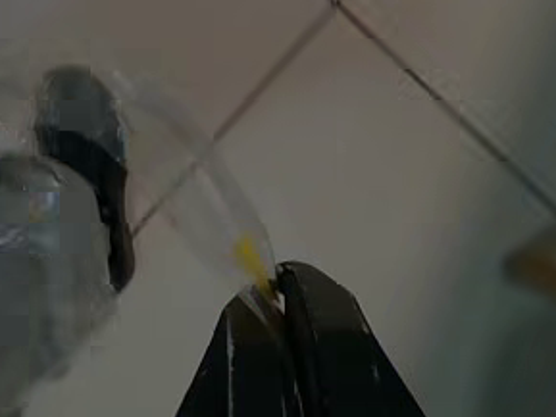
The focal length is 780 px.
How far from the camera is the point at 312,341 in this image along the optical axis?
8.4cm

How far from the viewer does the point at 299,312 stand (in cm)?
9.0

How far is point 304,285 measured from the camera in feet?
0.31

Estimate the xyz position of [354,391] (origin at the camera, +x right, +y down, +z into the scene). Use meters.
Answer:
(0.007, 0.018, 0.079)

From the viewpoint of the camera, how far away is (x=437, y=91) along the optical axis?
0.64 meters

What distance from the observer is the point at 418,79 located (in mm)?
640

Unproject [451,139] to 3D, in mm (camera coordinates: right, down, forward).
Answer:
(139, -57, 648)

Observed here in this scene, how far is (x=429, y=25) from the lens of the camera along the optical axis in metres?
0.64

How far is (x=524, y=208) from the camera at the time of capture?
66.3 cm

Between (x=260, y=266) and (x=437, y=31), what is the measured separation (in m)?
0.56

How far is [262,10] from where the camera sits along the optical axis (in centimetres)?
62.2

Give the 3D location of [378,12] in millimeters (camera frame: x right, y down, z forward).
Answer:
(79, -158, 629)

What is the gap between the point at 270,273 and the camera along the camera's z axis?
0.11 metres
